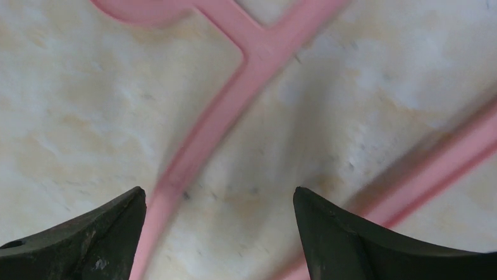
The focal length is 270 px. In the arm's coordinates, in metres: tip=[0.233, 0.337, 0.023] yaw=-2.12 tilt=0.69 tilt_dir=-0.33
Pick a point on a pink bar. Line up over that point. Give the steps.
Pink bar: pixel (470, 147)
Where the gripper would land: (225, 185)
Gap right in the picture: about 0.121 m
Gap up in the picture: about 0.028 m
Picture right, in the arm's axes = (cos(yaw), sin(yaw)) = (cos(-2.12), sin(-2.12)) = (-0.522, -0.853)
Picture up, in the arm's axes = (-sin(yaw), cos(yaw)) = (0.853, -0.522)
Move = gap right * picture right + gap up * picture up = 0.121 * (-0.522, -0.853) + 0.028 * (0.853, -0.522) = (-0.039, -0.118) m
Target = tip + move = (0.233, 0.337) + (-0.039, -0.118) = (0.194, 0.219) m
Distance to move = sqrt((-0.039)^2 + (-0.118)^2) = 0.124 m
Lined up before the move (within 0.02 m)? 0.124 >= 0.02, so no
